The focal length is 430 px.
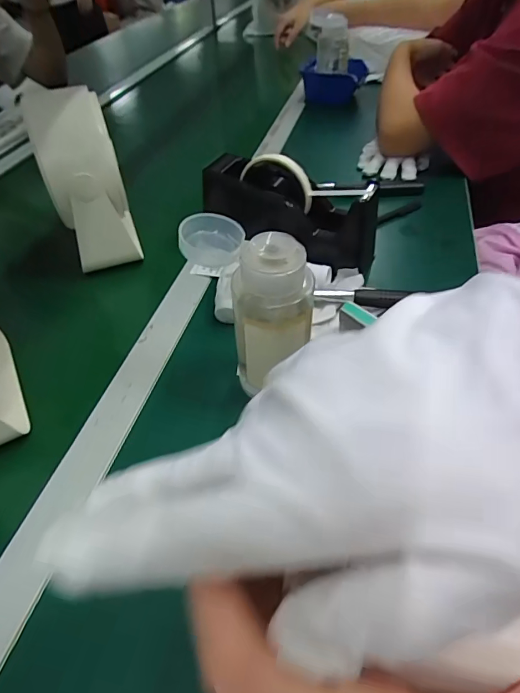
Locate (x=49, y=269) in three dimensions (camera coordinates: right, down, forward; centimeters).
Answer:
(-24.5, -9.0, 49.9)

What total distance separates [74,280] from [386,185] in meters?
0.440

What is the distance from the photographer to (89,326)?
0.542 m

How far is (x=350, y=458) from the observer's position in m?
0.107

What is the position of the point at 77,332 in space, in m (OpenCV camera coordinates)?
(-0.229, -0.018, 0.539)

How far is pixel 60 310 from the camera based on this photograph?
521 mm

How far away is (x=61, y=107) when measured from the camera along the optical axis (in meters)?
0.420

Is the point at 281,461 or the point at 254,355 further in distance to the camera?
the point at 254,355

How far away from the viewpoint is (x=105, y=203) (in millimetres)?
451

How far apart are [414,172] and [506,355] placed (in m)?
0.611

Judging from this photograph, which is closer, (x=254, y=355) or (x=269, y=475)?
(x=269, y=475)

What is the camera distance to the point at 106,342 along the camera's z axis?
55.6 cm

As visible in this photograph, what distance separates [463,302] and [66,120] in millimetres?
436

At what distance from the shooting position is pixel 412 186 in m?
0.605

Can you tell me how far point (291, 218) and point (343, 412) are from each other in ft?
1.247

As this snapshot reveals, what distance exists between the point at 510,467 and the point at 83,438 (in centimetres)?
32.6

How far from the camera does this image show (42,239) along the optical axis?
0.482 metres

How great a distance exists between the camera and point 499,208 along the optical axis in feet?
2.262

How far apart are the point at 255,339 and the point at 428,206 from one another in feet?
1.265

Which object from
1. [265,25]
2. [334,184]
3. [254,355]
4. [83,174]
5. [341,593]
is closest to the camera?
[341,593]

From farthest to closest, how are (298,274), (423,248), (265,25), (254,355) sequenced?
(265,25) > (423,248) > (254,355) > (298,274)

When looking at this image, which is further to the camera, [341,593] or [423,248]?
[423,248]

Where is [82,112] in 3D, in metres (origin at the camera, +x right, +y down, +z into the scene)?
(-0.176, -0.233, 0.426)
